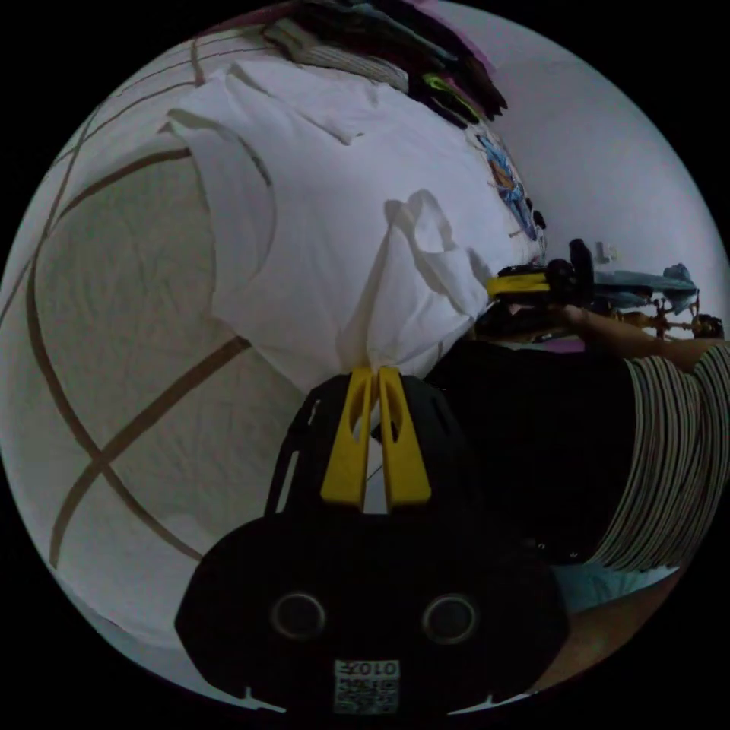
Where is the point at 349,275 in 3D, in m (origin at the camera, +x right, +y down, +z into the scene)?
(-0.017, -0.088, 0.183)

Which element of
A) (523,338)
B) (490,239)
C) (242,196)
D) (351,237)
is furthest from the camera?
(523,338)

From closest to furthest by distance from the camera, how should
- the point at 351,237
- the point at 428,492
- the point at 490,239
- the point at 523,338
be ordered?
the point at 428,492 → the point at 351,237 → the point at 490,239 → the point at 523,338

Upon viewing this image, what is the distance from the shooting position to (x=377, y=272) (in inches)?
7.82

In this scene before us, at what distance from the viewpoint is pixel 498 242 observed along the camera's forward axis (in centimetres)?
43.3

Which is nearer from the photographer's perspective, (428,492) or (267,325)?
(428,492)

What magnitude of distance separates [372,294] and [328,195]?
111 millimetres

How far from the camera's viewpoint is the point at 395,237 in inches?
8.15

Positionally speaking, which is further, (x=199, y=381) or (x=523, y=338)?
(x=523, y=338)

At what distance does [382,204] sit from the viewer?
199mm

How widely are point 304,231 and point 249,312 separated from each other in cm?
8.4

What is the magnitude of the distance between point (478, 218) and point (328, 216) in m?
0.393

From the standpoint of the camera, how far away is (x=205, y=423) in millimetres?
128

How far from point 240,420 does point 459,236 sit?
399 mm

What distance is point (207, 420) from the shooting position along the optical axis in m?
0.129

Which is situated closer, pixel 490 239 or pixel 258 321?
pixel 258 321

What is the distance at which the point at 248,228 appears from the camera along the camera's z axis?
129 millimetres

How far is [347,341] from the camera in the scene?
18.8 cm

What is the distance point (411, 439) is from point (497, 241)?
600 millimetres

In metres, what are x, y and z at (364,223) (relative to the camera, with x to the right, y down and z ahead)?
(-0.003, -0.151, 0.187)

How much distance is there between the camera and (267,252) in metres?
0.142

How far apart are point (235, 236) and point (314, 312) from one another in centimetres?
9.1

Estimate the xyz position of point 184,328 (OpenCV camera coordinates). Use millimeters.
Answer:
(-127, -31, 114)
